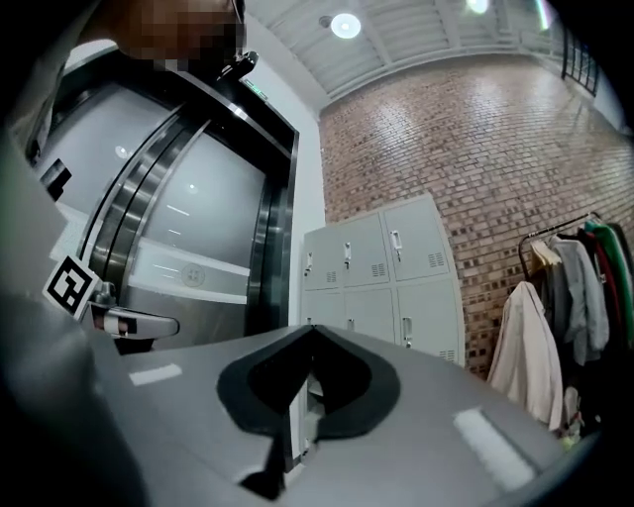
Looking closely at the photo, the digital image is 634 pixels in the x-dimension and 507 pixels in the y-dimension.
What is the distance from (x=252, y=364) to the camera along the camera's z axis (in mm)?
51

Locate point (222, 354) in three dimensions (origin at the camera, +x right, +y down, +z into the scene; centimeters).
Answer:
(-4.4, 4.9, 5.4)

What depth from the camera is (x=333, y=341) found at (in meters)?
0.080

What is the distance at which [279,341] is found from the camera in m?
0.076

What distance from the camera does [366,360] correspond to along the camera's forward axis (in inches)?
2.22

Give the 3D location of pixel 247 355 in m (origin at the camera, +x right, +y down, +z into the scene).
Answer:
(-0.033, 0.049, 0.057)

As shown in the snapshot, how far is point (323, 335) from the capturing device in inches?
3.58

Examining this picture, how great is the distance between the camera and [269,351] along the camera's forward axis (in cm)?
6.5

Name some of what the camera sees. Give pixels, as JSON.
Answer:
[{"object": "lockers", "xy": [381, 273]}]

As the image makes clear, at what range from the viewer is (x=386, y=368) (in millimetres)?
49

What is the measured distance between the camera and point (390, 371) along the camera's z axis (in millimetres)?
47
